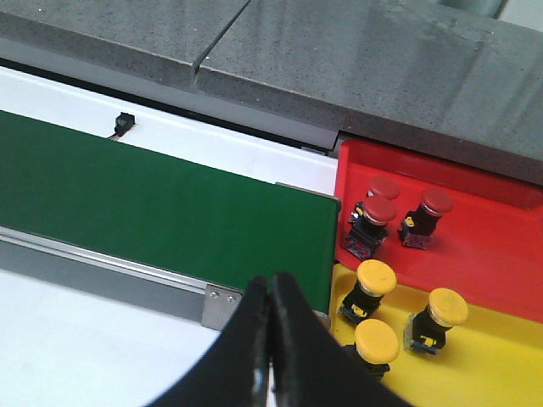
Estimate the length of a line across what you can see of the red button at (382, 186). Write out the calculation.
Actual span ~ 3.6 cm
Opposite edges: (369, 182), (399, 191)
Apparent span = sqrt((399 - 369)**2 + (191 - 182)**2) = 31 px
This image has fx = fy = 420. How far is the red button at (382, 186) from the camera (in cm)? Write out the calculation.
Depth = focal length * actual span / apparent span = 420 * 3.6 / 31 = 48.8 cm
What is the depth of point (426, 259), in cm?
52.4
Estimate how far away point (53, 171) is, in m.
0.428
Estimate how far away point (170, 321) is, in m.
0.408
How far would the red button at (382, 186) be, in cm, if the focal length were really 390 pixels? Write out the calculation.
Depth = focal length * actual span / apparent span = 390 * 3.6 / 31 = 45.3 cm
